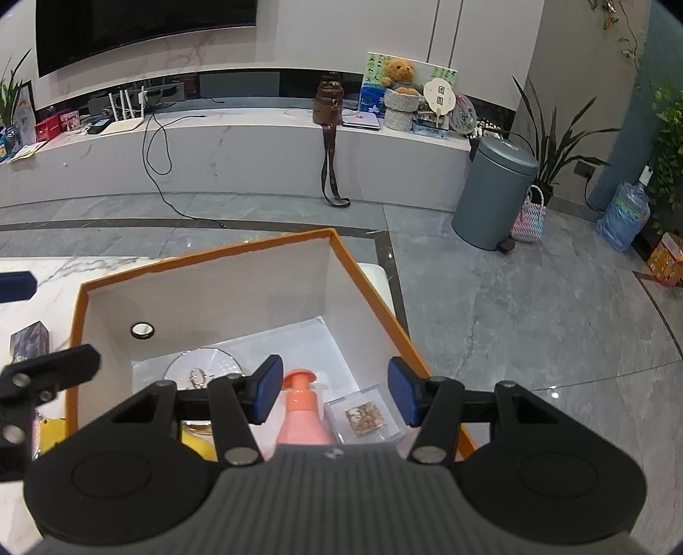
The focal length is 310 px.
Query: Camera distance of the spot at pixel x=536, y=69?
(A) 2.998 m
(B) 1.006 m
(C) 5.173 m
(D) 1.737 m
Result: B
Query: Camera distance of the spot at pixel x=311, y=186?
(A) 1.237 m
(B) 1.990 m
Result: A
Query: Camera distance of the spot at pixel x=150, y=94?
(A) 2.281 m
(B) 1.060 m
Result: B
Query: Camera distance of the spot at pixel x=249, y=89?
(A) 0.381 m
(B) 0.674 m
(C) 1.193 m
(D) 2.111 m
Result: C
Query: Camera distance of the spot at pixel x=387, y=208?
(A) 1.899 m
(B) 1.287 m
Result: B
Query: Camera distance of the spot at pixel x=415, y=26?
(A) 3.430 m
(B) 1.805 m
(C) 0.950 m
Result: C
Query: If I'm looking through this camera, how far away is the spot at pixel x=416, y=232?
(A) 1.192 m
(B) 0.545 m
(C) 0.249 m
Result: A
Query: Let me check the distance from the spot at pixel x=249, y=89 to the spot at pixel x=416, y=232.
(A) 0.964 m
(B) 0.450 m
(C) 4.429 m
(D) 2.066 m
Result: A
